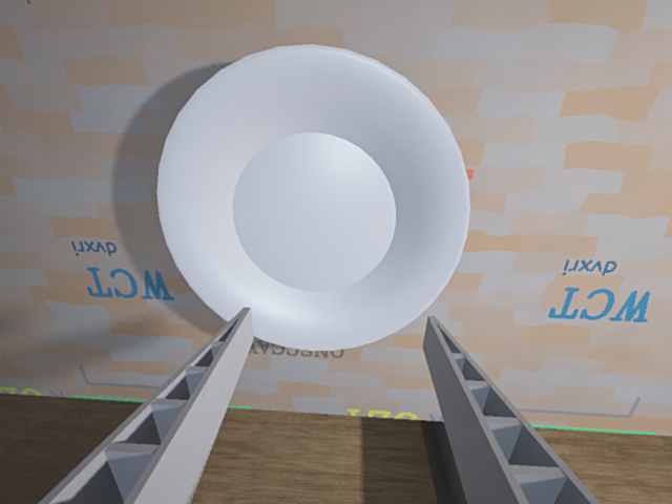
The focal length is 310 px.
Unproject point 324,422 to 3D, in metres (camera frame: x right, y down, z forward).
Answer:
(-0.023, 0.352, 0.631)

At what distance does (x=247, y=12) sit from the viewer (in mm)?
162

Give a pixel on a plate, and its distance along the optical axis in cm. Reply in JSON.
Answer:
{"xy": [314, 196], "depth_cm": 19.4}

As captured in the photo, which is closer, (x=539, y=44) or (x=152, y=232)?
(x=539, y=44)

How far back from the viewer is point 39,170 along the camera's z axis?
20.3 centimetres

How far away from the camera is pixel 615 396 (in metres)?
0.24

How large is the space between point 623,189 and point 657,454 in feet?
2.38

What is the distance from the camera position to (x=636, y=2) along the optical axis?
0.496ft

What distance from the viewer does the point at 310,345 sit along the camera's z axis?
22.1 cm

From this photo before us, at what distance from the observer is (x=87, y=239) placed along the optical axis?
220mm

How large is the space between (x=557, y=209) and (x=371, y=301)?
13.1 cm

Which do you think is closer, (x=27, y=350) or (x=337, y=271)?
(x=337, y=271)

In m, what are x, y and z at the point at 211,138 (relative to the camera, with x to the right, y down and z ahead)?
(-0.071, -0.065, 0.176)

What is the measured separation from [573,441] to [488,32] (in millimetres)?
765

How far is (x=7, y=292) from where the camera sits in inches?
9.54

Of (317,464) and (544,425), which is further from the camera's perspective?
(317,464)

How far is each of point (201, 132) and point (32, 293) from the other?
0.20 metres

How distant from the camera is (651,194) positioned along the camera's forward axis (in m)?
0.18
